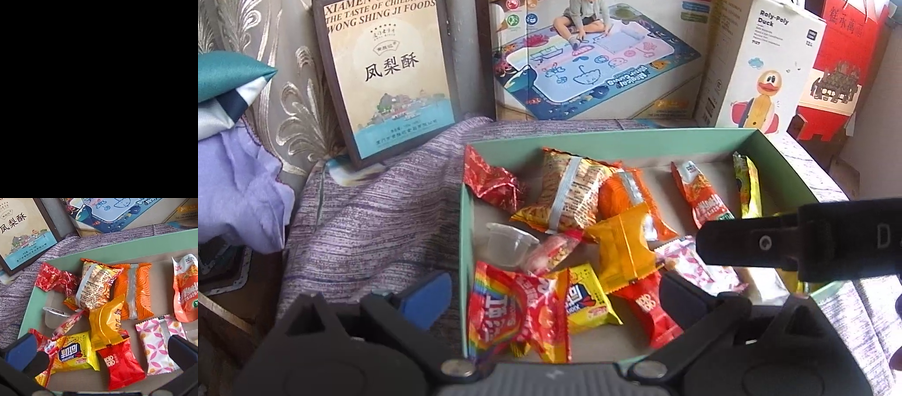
Looking at this photo, what's the depth of the orange-yellow packet at (x=106, y=322)?
0.259m
Please tell me the depth of the pink-and-white candy packet at (x=69, y=324) as seen from the camera.
0.289m
Now find how far the orange-yellow packet at (x=106, y=322) is from the pink-and-white candy packet at (x=69, y=324).
0.060m
Point (x=57, y=259) and point (x=90, y=386): which of them is farther from the lens?
Point (x=57, y=259)
what depth is point (x=159, y=371) at
0.229m
How far is point (x=76, y=326) from where the picture was taken?
0.328m
